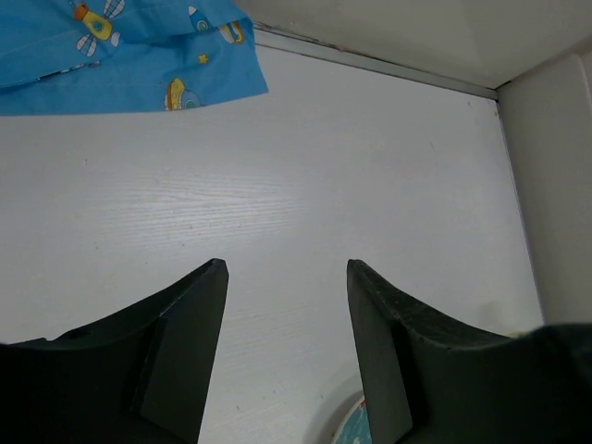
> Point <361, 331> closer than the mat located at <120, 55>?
Yes.
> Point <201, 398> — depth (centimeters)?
Approximately 11.3 cm.
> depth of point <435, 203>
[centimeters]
Approximately 60.6 cm.
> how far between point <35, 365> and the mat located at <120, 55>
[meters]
Approximately 0.393 m.
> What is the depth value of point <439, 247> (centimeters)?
Approximately 59.3 cm.
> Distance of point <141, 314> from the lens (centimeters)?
Approximately 8.8 cm.
